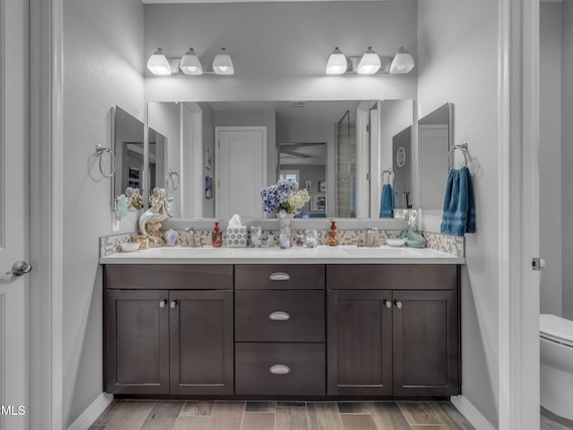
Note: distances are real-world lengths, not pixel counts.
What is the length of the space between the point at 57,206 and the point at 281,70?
1787 millimetres

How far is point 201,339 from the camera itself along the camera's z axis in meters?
1.89

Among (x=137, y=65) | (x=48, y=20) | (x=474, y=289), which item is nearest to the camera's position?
(x=48, y=20)

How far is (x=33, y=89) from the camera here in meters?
1.44

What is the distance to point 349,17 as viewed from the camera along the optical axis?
2.51 metres

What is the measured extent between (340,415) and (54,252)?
1.67 meters

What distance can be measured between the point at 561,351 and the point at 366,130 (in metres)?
1.74

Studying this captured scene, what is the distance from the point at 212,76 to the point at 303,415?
2340mm

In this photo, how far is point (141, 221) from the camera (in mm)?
2337

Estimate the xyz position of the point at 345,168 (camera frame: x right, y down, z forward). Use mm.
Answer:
(443, -347, 2550)

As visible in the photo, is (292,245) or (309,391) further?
(292,245)

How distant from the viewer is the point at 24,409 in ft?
4.70

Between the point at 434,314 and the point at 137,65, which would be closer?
the point at 434,314

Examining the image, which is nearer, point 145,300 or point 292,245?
point 145,300

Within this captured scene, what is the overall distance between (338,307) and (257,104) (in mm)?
1583

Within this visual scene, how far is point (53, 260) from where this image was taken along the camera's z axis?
1469 millimetres

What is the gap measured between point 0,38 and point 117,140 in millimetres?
821

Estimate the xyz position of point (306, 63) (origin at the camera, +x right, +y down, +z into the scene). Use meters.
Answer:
(0.15, -1.13, 2.54)

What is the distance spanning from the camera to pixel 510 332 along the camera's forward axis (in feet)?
5.11

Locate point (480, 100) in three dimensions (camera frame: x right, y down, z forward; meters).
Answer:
(1.00, -0.59, 1.78)

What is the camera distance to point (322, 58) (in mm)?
2538

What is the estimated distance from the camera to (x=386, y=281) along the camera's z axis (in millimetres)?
1923

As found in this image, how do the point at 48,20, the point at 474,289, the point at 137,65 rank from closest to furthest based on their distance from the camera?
the point at 48,20, the point at 474,289, the point at 137,65
